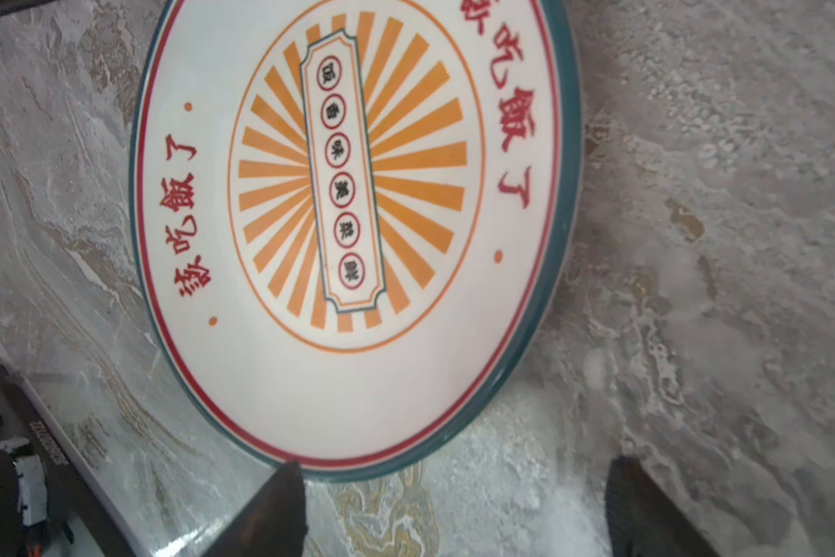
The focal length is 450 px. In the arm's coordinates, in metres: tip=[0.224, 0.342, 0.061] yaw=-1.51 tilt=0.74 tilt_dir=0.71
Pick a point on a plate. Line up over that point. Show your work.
Plate: at (358, 142)
Spot straight below the gripper: (532, 424)
Error right in the picture ≈ -0.060 m
Error up in the picture ≈ 0.086 m
Picture right, in the arm's axes = (cos(yaw), sin(yaw)) = (cos(-1.51), sin(-1.51)) = (0.061, -0.998)
Picture up, in the arm's axes = (-sin(yaw), cos(yaw)) = (0.998, 0.061)
Move = error right × picture right + error up × picture up = -0.060 × (0.061, -0.998) + 0.086 × (0.998, 0.061) = (0.082, 0.065) m
Target = tip + move = (0.224, 0.342) + (0.082, 0.065) = (0.306, 0.407) m
Distance to move = √(0.082² + 0.065²) = 0.105 m
Lined up before moving (within 0.02 m)? 0.105 ≥ 0.02, so no
